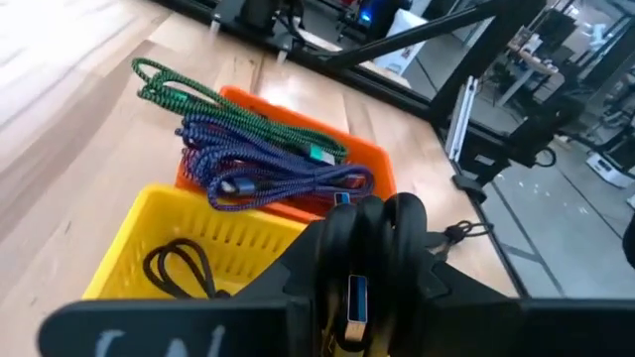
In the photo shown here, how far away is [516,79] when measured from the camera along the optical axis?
4.81 metres

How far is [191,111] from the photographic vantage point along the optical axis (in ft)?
0.63

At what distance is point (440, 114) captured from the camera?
1.997 ft

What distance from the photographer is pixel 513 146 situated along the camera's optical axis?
27.03 inches

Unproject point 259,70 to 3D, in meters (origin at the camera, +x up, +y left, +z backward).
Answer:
(0.159, 0.087, -0.461)

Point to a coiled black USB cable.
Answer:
(382, 233)

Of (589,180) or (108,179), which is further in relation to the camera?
(589,180)

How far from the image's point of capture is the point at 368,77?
23.64 inches

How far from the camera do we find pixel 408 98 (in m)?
0.60

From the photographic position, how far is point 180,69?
0.37 m

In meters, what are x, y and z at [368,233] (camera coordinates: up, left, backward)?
(-0.013, -0.012, -0.082)

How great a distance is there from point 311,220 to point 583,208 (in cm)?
429.2

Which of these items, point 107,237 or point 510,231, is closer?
point 107,237

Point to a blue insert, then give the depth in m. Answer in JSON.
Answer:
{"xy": [356, 298], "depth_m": 0.076}

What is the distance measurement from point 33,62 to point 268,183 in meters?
0.27

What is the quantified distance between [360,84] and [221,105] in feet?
1.31

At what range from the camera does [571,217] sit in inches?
121.13

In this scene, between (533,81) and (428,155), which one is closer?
(428,155)

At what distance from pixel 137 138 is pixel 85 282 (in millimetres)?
133
